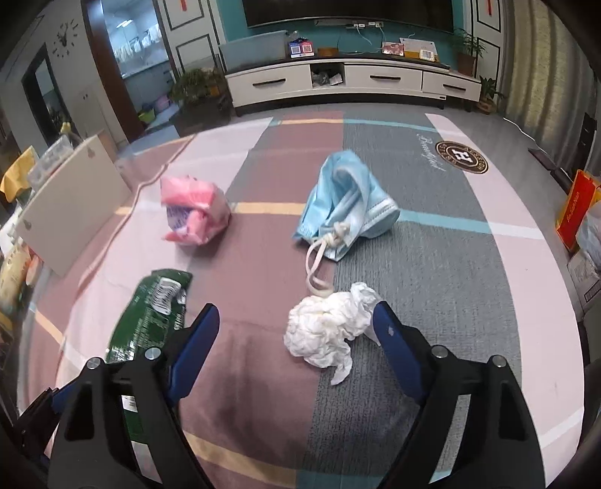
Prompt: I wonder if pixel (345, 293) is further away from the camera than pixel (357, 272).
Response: Nope.

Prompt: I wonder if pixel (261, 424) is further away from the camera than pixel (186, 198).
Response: Nope.

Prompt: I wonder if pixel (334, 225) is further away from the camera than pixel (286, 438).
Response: Yep.

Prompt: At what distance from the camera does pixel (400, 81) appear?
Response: 49.8 in.

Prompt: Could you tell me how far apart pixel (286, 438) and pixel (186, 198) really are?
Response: It comes to 7.2 in.

